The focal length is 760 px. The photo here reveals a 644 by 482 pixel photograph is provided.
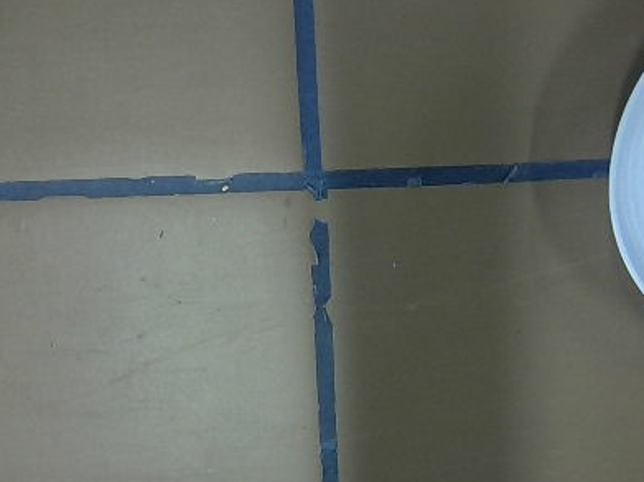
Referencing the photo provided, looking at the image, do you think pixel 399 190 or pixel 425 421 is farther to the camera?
pixel 425 421

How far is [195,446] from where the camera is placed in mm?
447

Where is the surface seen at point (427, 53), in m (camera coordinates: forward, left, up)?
(0.397, -0.054, 0.096)

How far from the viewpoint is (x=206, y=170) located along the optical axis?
16.18 inches

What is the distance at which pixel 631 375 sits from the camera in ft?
1.43

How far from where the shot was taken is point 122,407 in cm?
44.1

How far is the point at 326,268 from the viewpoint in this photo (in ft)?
1.39

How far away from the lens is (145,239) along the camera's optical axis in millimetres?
420

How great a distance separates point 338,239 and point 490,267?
0.282ft

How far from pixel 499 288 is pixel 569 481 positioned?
131 mm

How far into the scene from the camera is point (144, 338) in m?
0.43

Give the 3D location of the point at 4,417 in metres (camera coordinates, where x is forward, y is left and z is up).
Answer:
(0.443, 0.183, -0.102)

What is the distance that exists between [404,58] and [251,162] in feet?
0.32

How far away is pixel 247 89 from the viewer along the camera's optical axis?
402 millimetres

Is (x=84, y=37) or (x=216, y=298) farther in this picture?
(x=216, y=298)

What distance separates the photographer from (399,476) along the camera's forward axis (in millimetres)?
450

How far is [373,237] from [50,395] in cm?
20.6

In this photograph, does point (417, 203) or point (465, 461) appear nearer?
point (417, 203)

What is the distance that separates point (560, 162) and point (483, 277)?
0.07 meters

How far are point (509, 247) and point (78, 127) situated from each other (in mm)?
239

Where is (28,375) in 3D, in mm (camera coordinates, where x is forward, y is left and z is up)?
(438, 166, -77)
